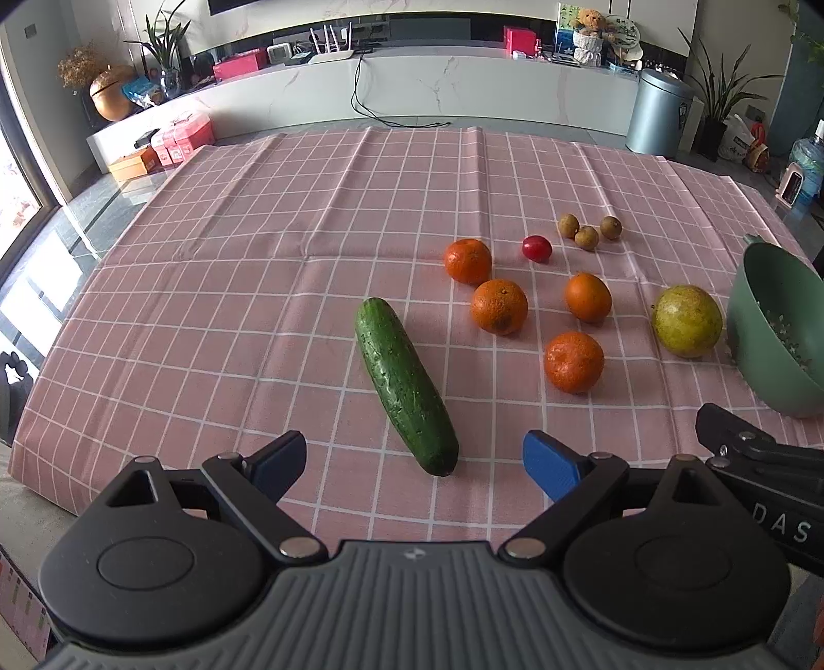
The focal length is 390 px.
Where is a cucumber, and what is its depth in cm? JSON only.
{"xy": [406, 384], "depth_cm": 26.0}
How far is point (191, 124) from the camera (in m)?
1.442
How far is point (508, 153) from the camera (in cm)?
51.5
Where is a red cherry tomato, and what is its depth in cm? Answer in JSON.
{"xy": [537, 249], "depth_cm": 36.0}
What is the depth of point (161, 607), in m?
0.038
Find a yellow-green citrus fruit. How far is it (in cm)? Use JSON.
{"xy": [686, 320], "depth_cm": 26.3}
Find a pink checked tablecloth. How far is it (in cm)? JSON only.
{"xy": [231, 268], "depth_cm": 39.3}
